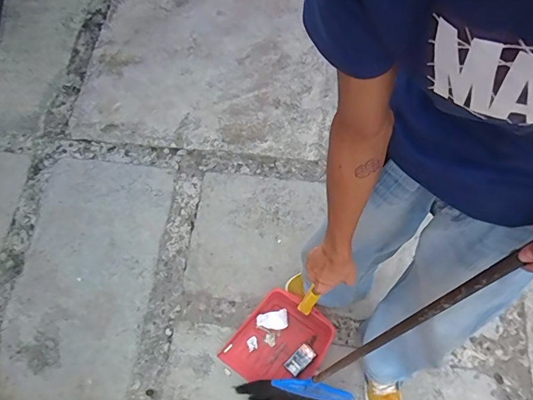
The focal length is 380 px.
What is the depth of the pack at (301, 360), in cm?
116.4
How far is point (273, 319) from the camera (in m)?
1.196
